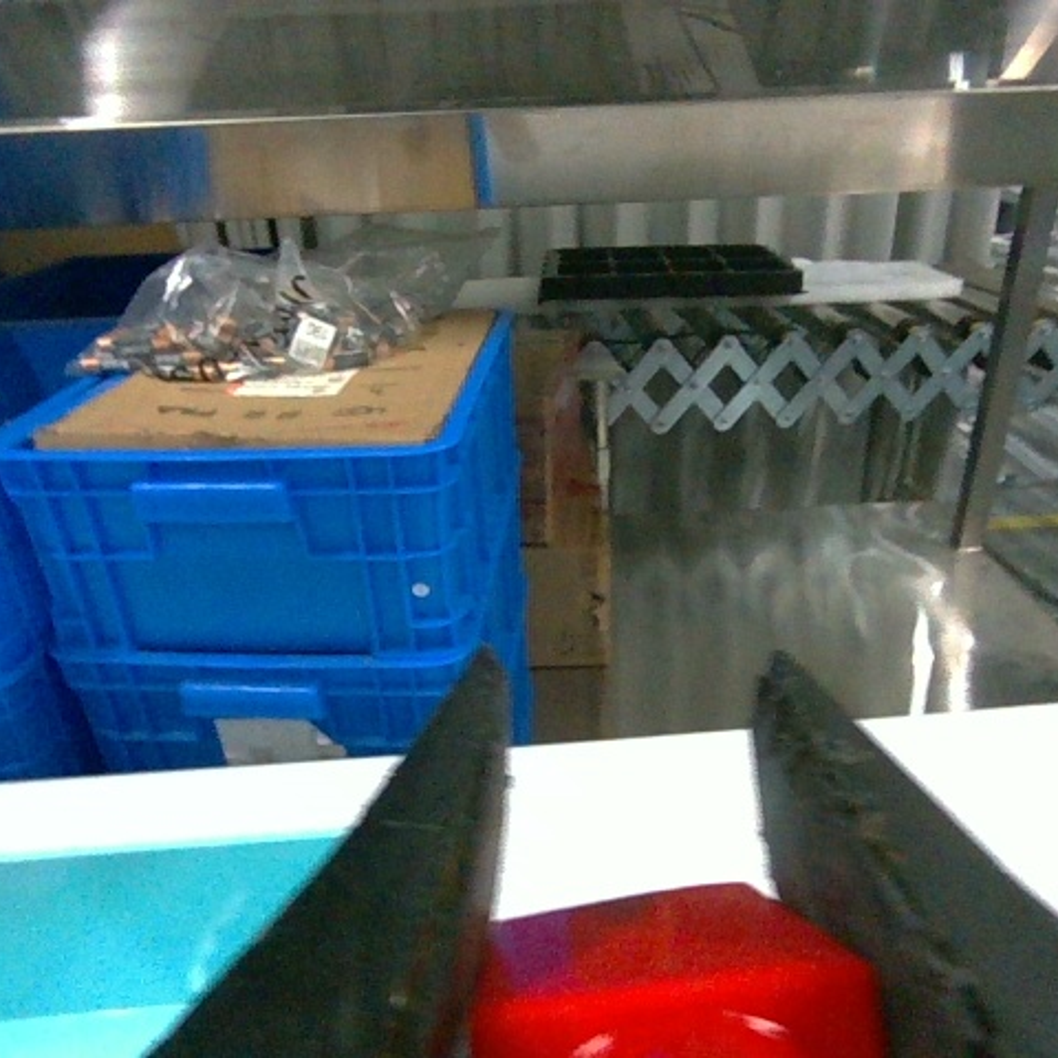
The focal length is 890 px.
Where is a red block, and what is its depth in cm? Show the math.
Location: (673, 970)
Endpoints: (486, 970), (871, 970)
Apparent span = 871 - 486 = 385 px
Actual span: about 3.0 cm
Depth = focal length * actual span / apparent span = 890 * 3.0 / 385 = 6.9 cm
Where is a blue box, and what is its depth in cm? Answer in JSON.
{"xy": [42, 935], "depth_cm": 40.9}
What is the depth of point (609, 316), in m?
1.58
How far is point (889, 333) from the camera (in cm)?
153.3
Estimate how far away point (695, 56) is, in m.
0.87
